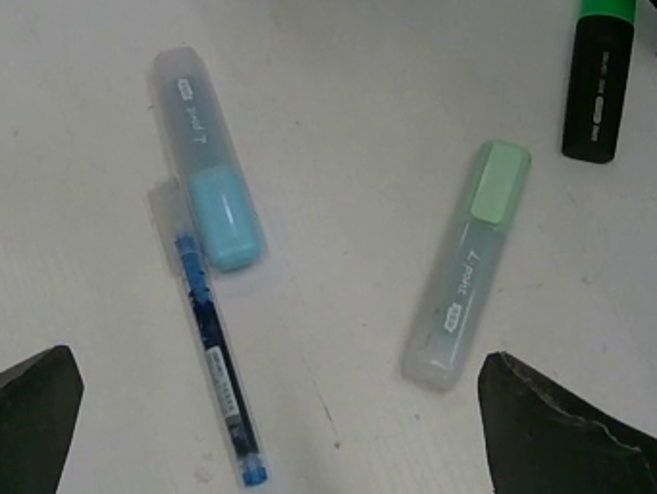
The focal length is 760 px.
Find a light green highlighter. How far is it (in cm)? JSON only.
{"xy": [447, 323], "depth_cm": 31.1}
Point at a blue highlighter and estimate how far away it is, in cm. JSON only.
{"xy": [207, 164], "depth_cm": 33.6}
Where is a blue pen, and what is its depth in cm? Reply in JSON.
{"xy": [168, 197], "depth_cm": 34.9}
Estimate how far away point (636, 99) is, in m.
0.366
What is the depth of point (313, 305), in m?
0.329
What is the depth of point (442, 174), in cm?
35.2
